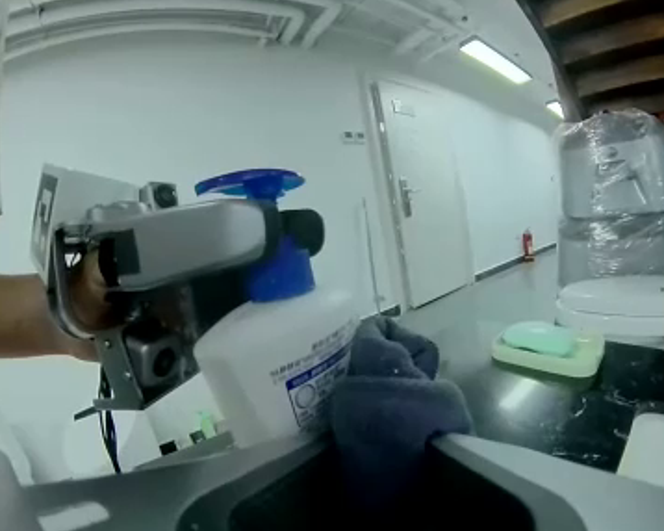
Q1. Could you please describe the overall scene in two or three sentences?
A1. A hand-held gripper device is positioned by a white bottle with a blue pump top, with a dark grey cloth close to the camera. To the right, a green bar sits in a pale dish on a dark, shiny surface, near a large object wrapped in clear plastic. The room behind has white walls, a pale door, ceiling pipes and bright overhead lights.

Q2. The point @ [275, 355] or the spot at pixel [275, 299]: which one is nearer the camera?
A2. The point @ [275, 355]

Q3. The soft cloth @ [392, 385] — depth?
A3. Approximately 8.9 cm

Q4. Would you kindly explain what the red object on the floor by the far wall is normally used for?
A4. It is a fire extinguisher, which is normally used to put out small fires.

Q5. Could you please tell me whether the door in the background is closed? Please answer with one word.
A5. Yes

